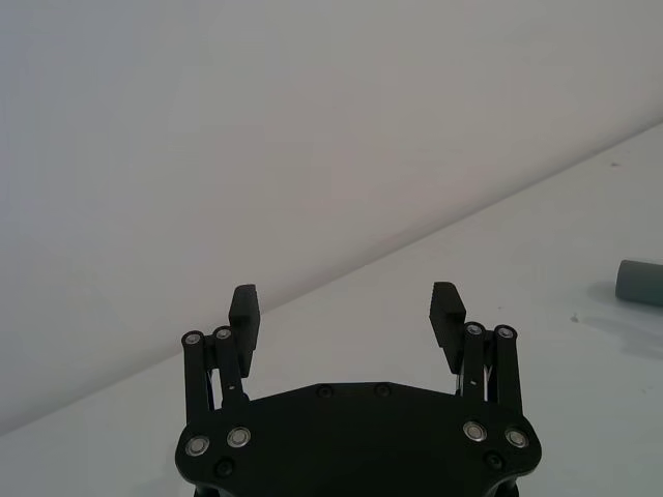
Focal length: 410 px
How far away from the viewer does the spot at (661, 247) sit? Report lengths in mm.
I'd estimate 333 millimeters.

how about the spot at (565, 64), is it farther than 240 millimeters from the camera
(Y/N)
Y

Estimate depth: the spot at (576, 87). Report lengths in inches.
About 18.1 inches.

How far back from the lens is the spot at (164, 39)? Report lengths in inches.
I'd estimate 10.0 inches.

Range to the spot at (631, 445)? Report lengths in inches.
Roughly 8.0 inches from the viewpoint.

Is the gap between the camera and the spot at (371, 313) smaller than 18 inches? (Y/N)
Y

